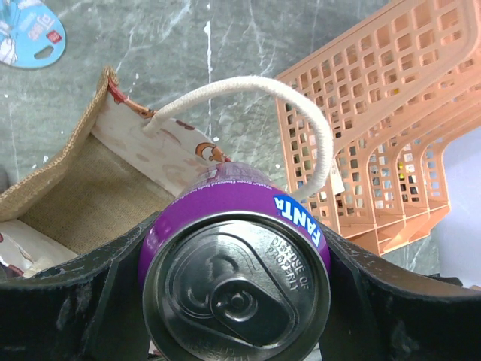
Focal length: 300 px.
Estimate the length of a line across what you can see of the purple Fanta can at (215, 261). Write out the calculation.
Real size ≈ 6.2 cm
Edges: (139, 261), (329, 261)
Size in the image = 329 − 139 = 190 px
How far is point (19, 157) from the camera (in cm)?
29.5
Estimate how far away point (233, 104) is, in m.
0.436
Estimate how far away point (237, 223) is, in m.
0.089
